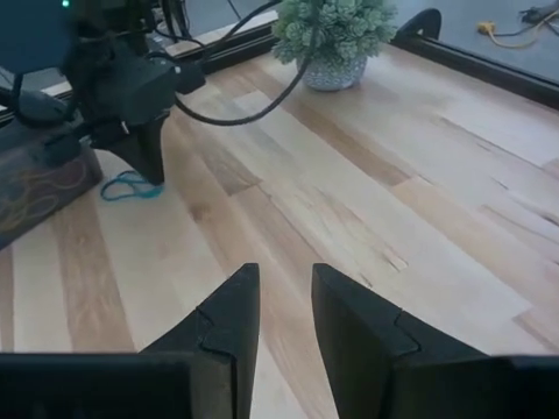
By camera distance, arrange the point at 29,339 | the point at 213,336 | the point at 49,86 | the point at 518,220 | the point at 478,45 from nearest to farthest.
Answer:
the point at 213,336
the point at 29,339
the point at 518,220
the point at 49,86
the point at 478,45

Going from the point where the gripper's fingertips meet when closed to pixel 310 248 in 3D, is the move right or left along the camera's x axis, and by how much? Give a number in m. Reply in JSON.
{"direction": "right", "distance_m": 0.024}

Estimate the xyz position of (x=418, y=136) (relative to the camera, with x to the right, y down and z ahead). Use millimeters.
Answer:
(152, -80, 429)

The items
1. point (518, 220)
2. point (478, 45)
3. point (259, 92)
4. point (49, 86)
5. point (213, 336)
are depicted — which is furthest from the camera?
point (478, 45)

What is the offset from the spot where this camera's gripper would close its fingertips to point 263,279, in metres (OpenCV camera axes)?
(-0.016, 0.039, 0.204)

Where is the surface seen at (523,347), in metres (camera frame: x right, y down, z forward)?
(0.159, 0.090, 0.257)

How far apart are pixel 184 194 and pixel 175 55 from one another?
347mm

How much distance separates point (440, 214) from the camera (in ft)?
1.134

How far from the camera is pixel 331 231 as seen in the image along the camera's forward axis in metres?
0.345

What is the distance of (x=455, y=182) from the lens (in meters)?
0.374

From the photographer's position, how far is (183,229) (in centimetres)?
36.4

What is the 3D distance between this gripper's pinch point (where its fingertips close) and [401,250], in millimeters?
234

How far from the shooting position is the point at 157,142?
0.386 meters

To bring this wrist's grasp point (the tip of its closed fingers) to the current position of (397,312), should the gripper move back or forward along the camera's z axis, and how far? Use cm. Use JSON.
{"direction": "back", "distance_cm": 3.3}

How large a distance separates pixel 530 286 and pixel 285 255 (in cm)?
18.3

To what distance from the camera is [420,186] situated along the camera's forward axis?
1.225ft

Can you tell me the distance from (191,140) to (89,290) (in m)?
0.230

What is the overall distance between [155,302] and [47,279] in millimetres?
118

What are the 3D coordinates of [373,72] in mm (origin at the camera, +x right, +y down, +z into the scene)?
(131, -193, 545)

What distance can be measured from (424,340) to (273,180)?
342 mm

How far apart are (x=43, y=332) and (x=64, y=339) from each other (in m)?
0.023

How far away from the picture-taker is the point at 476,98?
0.471 meters

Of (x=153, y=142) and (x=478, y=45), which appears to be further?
(x=478, y=45)

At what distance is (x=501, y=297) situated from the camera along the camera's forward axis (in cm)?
28.3

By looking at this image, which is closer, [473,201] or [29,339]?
[29,339]

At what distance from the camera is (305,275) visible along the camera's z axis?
313 millimetres

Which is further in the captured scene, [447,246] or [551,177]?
[551,177]
